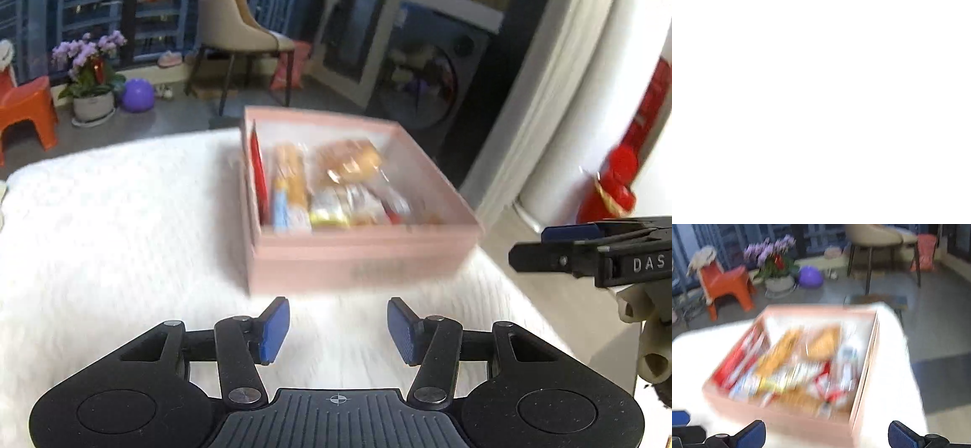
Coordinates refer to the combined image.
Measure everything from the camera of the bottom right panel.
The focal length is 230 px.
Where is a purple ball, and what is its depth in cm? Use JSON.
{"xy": [810, 276], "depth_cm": 177.1}
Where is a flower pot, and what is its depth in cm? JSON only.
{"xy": [777, 267], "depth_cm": 172.5}
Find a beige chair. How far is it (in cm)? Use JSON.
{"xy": [872, 230], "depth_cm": 127.6}
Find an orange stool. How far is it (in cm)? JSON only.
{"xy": [725, 285], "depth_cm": 162.0}
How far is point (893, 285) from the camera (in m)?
1.668
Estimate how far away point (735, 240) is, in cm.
187.4
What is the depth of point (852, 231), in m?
1.370
